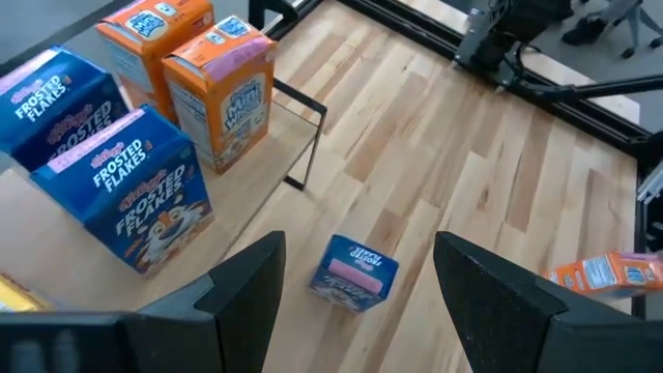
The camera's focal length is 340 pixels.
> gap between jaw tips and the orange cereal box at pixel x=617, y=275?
Measured at the fingertips, my distance to the orange cereal box at pixel x=617, y=275 is 435 mm.
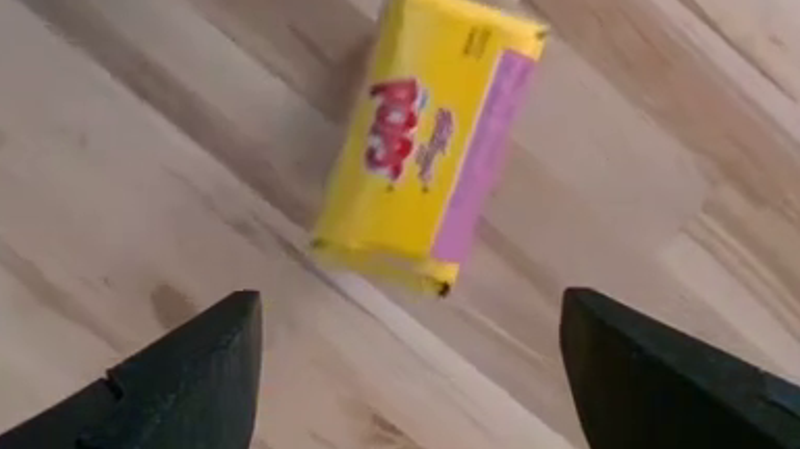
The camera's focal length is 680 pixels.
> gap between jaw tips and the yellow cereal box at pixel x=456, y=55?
Measured at the fingertips, my distance to the yellow cereal box at pixel x=456, y=55 is 76 mm.
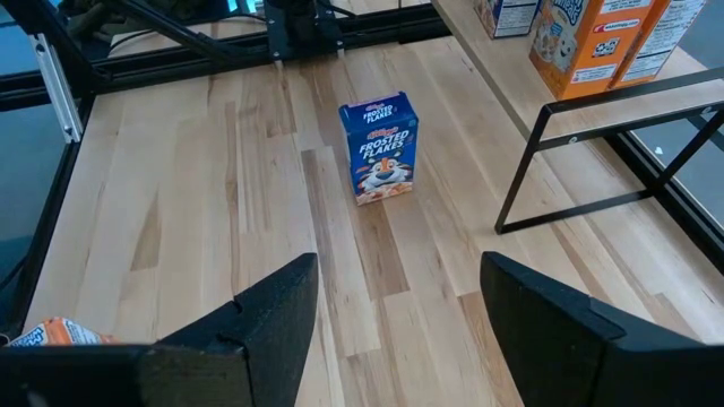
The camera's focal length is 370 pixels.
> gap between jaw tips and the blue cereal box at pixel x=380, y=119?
Measured at the fingertips, my distance to the blue cereal box at pixel x=380, y=119 is 271 mm.
